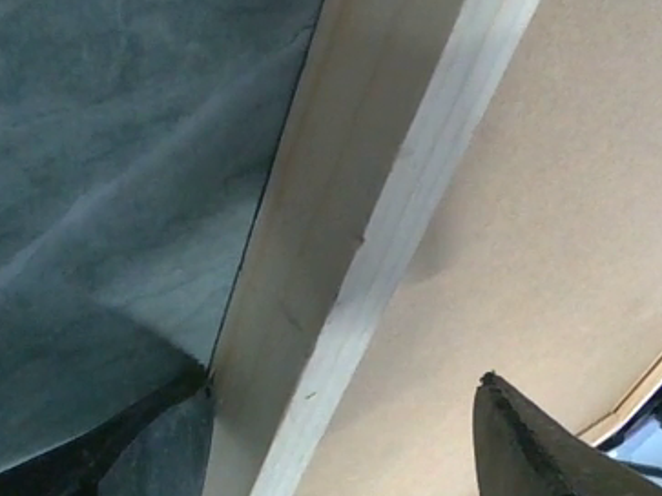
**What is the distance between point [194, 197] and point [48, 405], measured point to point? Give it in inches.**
The Euclidean distance from point [194, 197] to point [48, 405] measures 1.7 inches.

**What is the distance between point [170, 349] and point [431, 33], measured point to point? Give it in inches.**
The Euclidean distance from point [170, 349] to point [431, 33] measures 2.9 inches.

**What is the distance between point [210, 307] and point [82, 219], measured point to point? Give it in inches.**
The Euclidean distance from point [210, 307] to point [82, 219] measures 1.5 inches.

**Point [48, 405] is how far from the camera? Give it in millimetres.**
From the viewpoint of this photo, point [48, 405] is 126 millimetres away.

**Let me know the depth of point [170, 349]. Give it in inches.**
Looking through the camera, point [170, 349] is about 5.4 inches away.

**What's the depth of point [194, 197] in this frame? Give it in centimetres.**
The distance from the camera to point [194, 197] is 11.3 centimetres.

